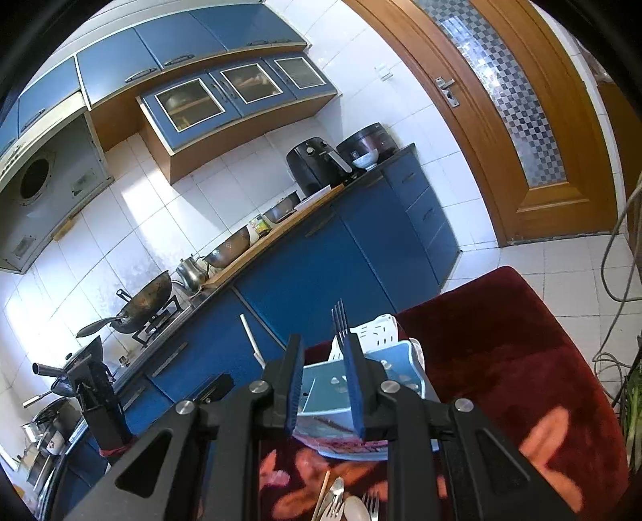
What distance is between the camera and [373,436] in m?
0.066

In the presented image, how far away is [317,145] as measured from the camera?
1.094 metres

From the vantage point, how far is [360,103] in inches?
48.56

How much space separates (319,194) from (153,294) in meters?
0.699

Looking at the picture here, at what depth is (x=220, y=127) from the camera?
0.857m

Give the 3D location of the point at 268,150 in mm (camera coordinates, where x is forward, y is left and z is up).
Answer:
(1304, 317, 765)

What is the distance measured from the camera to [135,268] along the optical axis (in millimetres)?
905

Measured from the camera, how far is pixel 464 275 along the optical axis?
4.236 ft

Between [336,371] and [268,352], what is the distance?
52.3cm

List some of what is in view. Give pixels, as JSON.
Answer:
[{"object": "fork", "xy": [340, 325]}]

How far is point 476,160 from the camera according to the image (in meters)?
1.020

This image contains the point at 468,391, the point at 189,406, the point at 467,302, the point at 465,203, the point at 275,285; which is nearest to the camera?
the point at 189,406

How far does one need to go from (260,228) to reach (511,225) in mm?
1419

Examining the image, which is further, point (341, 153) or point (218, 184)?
point (341, 153)

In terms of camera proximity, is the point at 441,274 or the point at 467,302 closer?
the point at 467,302

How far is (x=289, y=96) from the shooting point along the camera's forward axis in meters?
1.040

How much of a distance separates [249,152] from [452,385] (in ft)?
4.681

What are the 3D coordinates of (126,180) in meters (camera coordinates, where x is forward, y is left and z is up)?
(0.866, 0.973, 0.490)
